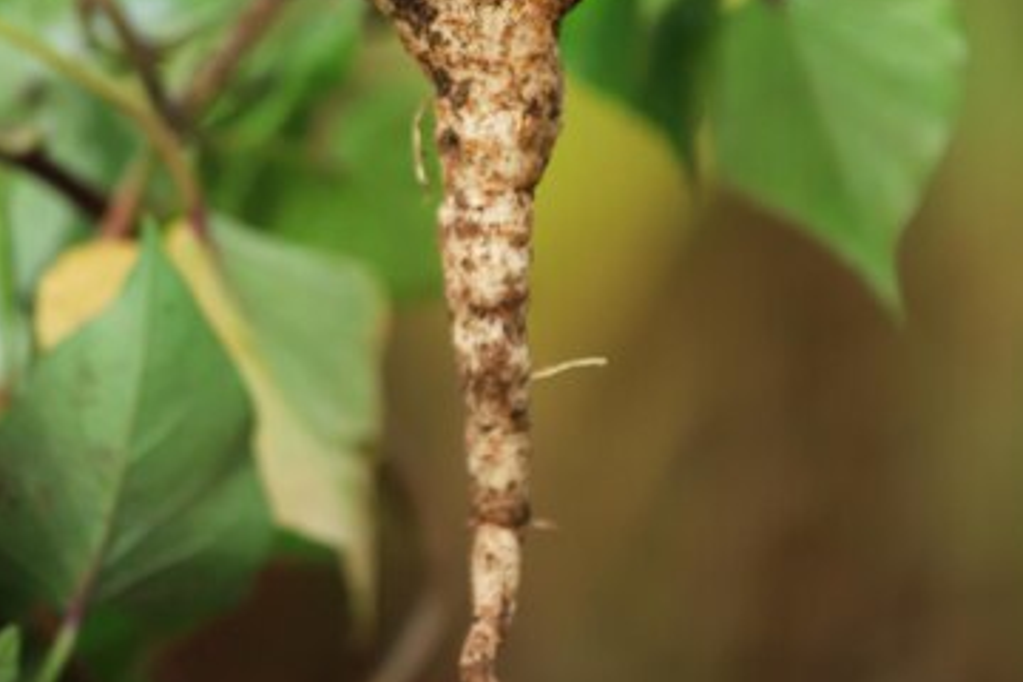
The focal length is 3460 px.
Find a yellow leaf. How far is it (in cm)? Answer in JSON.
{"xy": [279, 430], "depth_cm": 56.9}
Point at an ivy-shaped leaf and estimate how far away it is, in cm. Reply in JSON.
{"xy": [126, 464], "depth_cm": 50.4}
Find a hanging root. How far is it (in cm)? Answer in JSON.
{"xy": [498, 362], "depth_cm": 45.1}
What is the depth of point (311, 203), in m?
0.668
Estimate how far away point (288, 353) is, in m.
0.574
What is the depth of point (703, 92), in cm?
60.3
